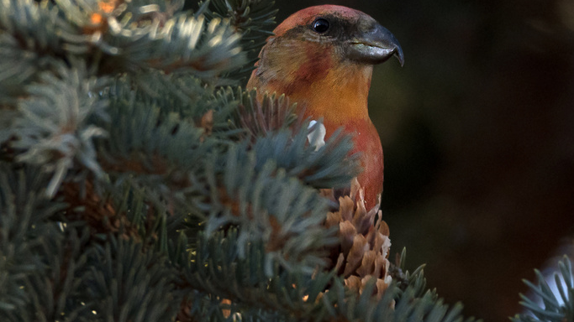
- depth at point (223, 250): 42.3 cm.
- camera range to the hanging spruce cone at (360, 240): 48.6 cm.
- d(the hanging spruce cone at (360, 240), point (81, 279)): 9.2 cm.
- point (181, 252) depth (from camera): 42.9 cm.
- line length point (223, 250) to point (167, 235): 1.7 cm.
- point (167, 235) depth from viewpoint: 43.2 cm.
